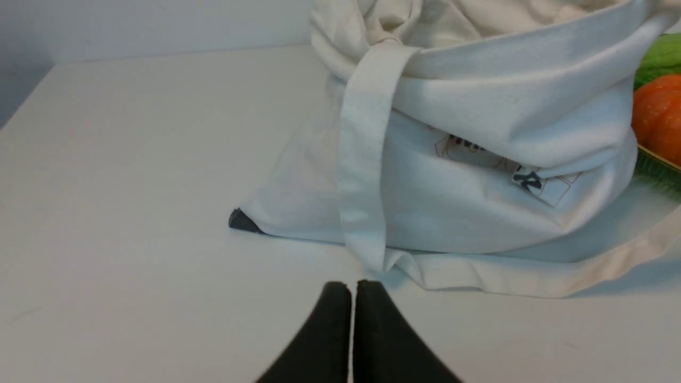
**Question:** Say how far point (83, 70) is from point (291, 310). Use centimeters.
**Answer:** The distance is about 40.0 centimeters.

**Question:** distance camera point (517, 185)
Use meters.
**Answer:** Roughly 0.261 meters.

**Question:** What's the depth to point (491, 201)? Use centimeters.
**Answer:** Somewhere near 25.5 centimeters.

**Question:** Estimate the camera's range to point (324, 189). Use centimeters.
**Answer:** Around 28.9 centimeters.

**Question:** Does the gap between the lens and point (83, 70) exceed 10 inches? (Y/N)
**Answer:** Y

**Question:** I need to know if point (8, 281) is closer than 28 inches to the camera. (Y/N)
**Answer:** Y

